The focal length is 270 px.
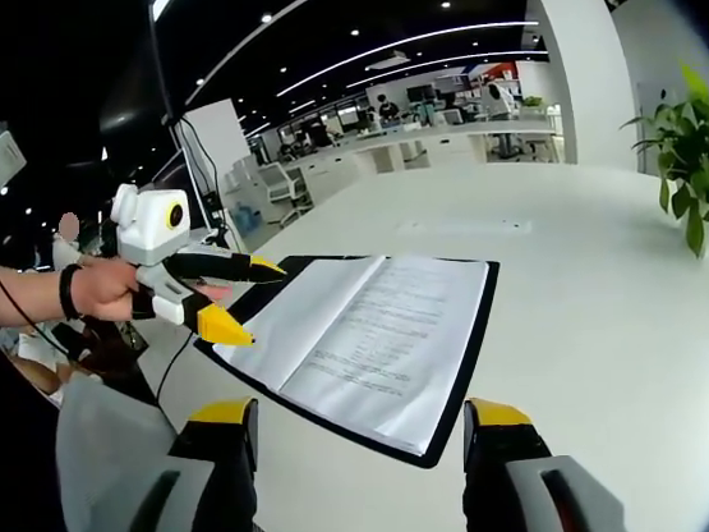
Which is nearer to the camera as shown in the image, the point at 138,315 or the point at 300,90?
the point at 138,315

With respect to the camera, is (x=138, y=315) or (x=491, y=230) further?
(x=491, y=230)

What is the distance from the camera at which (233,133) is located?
4.046 m

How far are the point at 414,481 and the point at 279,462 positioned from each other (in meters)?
0.138

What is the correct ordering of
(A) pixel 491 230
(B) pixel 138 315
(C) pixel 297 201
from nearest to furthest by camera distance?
(B) pixel 138 315, (A) pixel 491 230, (C) pixel 297 201

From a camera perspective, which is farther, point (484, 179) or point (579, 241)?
point (484, 179)

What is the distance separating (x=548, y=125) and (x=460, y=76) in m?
2.864

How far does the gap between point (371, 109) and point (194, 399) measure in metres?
6.065

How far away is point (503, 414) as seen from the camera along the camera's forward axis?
7.4cm

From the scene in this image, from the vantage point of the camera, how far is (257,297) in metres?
0.531

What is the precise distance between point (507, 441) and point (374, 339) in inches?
10.31

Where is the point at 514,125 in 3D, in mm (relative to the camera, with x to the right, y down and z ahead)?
(1544, -1405, 2043)

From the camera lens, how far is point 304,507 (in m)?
0.165

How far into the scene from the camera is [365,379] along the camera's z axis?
0.883ft

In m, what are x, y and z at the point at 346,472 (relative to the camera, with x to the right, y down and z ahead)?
(-0.007, 0.185, 0.191)

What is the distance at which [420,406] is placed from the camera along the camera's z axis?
22.0 cm

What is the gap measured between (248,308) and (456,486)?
466 mm

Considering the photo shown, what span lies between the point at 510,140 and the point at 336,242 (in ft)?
14.202

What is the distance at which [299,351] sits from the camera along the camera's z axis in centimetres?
34.2

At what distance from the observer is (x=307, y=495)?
175mm

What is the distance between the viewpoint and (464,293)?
344 millimetres

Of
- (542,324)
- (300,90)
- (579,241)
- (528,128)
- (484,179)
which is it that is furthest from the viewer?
(300,90)

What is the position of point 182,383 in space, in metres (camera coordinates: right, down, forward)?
(-0.299, 0.195, 0.362)
